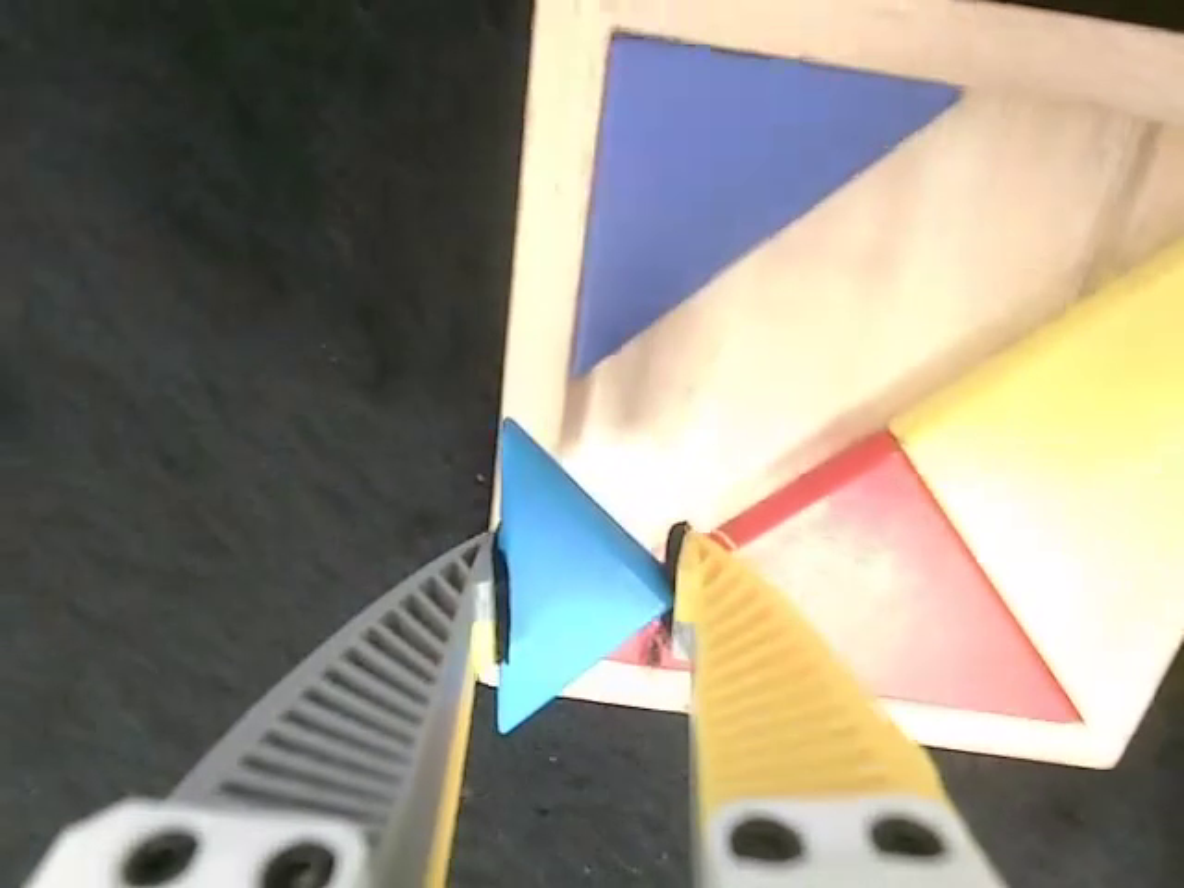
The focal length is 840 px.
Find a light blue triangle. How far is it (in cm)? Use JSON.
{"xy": [565, 583], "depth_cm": 11.6}
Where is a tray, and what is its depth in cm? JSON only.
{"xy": [528, 278], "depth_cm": 12.4}
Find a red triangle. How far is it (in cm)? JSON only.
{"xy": [888, 592], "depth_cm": 14.5}
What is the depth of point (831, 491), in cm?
13.6
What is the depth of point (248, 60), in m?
0.118
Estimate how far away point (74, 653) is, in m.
0.166
